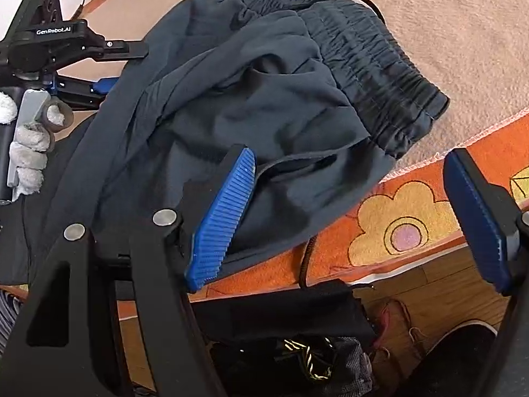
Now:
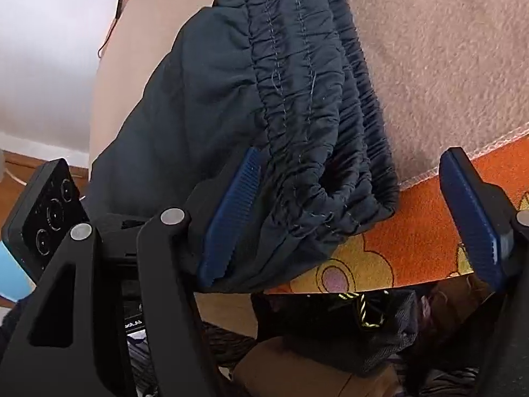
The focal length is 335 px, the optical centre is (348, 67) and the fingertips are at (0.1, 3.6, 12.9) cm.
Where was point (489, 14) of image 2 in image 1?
[506, 47]
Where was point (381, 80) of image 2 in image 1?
[436, 81]
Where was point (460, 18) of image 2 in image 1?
[489, 48]
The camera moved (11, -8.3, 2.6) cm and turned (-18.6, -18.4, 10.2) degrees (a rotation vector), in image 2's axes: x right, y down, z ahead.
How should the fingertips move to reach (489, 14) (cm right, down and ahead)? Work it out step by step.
Same point in image 1: (506, 47)
Lens distortion: too large to triangulate
Depth ≈ 13.7 cm
Right of the camera ≈ 6.2 cm
Down from the camera ≈ -2.3 cm
From the fingertips = (right, down, depth) - fingertips = (6.2, -2.3, 13.7) - (0.1, 3.6, 12.9) = (6.1, -5.9, 0.8) cm
Would the fingertips close on that exact spot? no
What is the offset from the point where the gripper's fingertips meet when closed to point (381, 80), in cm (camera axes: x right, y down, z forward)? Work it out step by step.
Same point in image 1: (436, 81)
Lens distortion: small
With the camera's turn undone = (436, 81) rotated by (18.6, 18.4, -10.2) degrees = (566, -69)
Disparity in x = 566 - 381 = 185 px
Pixels from centre = 566 - 348 = 218 px
Depth = (focal length × move right - pixels from centre × move ahead) / disparity = (335 × 11 - 218 × 2.6) / 185 = (3685 - 566.8) / 185 = 3118.2 / 185 = 16.9 cm
Right of the camera = (x - centre x) × depth / focal length = (381 - 348) × 16.9 / 335 = 1.7 cm
Down from the camera = (y - centre y) × depth / focal length = (80 - 67) × 16.9 / 335 = 0.7 cm
From the fingertips = (right, down, depth) - fingertips = (1.7, 0.7, 16.9) - (0.1, 3.6, 12.9) = (1.6, -2.9, 4.0) cm
Would the fingertips close on that exact spot? no
